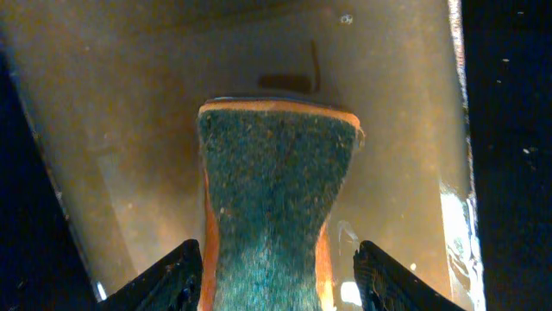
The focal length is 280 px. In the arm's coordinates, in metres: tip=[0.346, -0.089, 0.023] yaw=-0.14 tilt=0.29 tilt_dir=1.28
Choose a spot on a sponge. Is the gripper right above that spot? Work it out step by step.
Sponge: at (279, 142)
Going straight down, the gripper lands at: (275, 255)
Error right in the picture: about 0.002 m
Error up in the picture: about 0.039 m
Picture right, in the arm's axes = (cos(yaw), sin(yaw)) = (cos(-0.14), sin(-0.14)) = (0.990, -0.140)
Picture up, in the arm's axes = (-sin(yaw), cos(yaw)) = (0.140, 0.990)
Move = error right * picture right + error up * picture up = 0.002 * (0.990, -0.140) + 0.039 * (0.140, 0.990) = (0.007, 0.038) m
Target = tip + move = (0.346, -0.089) + (0.007, 0.038) = (0.353, -0.051) m
Distance to move = sqrt(0.007^2 + 0.038^2) = 0.039 m
Lined up (within 0.02 m)? 0.039 >= 0.02, so no
